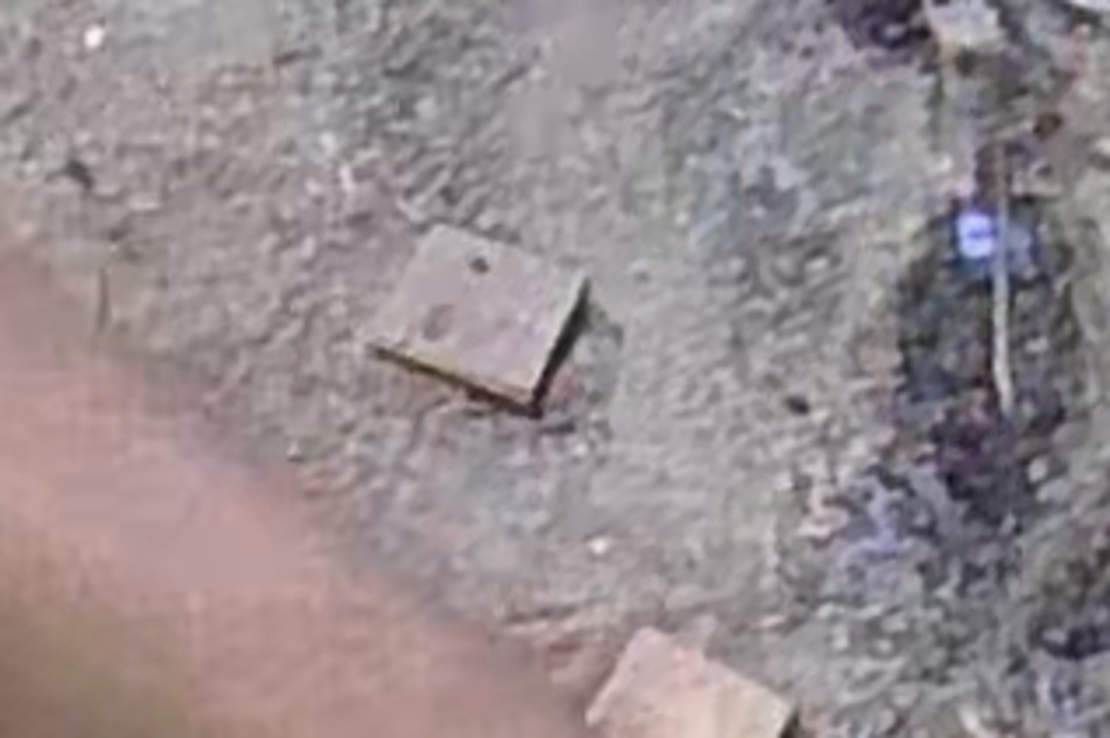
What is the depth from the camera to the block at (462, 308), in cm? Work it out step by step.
Opposite edges: (396, 279), (567, 347)
Physical size across the line of sight ≈ 4.1 cm
Size in pixels = √((567 - 396)² + (347 - 279)²) = 184 px
Focal length ≈ 2380 px
Depth = focal length · physical size / size in pixels = 2380 · 4.1 / 184 = 53.0 cm
